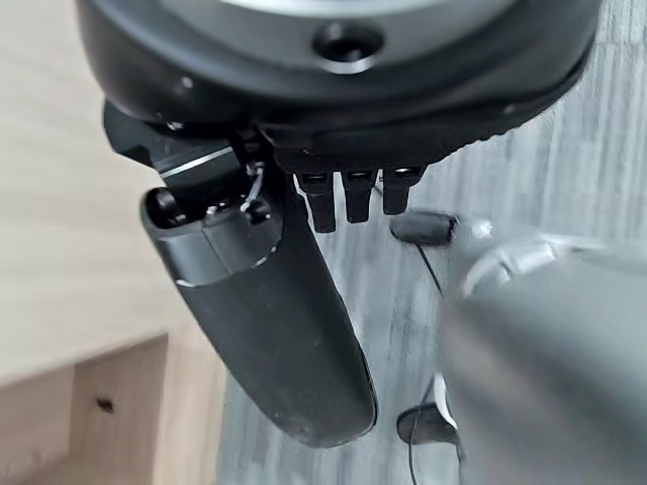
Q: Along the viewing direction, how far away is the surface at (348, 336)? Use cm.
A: 9.1 centimetres
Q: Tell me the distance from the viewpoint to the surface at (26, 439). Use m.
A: 0.571 metres
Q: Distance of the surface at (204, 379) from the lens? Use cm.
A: 58.7 centimetres
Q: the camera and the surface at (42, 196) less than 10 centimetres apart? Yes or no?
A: No
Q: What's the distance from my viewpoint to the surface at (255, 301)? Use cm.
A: 7.0 centimetres
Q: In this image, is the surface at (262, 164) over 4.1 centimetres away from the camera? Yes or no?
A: Yes
